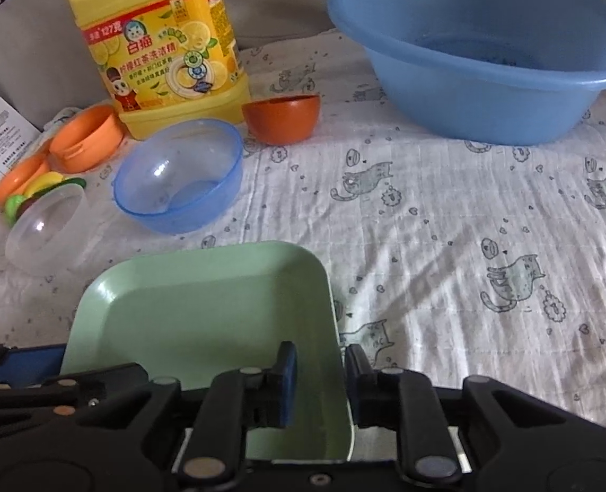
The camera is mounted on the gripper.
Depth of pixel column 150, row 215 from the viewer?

That's 0.250 m.

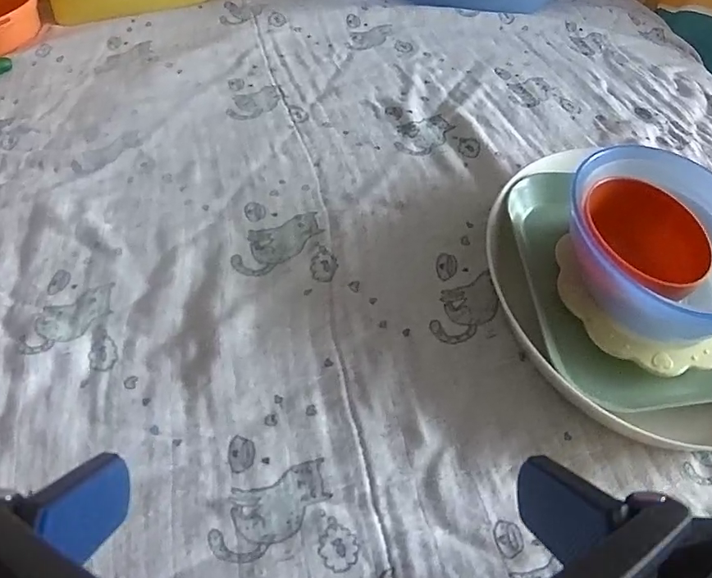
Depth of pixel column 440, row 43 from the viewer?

That's 0.452 m.

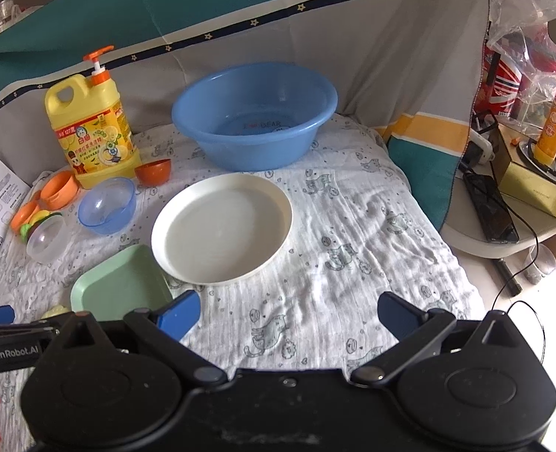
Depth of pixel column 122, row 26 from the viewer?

That's 0.371 m.

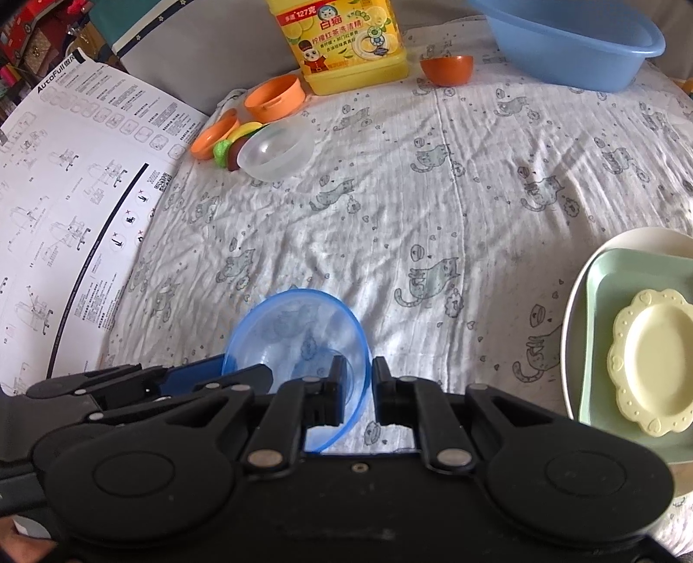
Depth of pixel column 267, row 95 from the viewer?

That's 0.443 m.

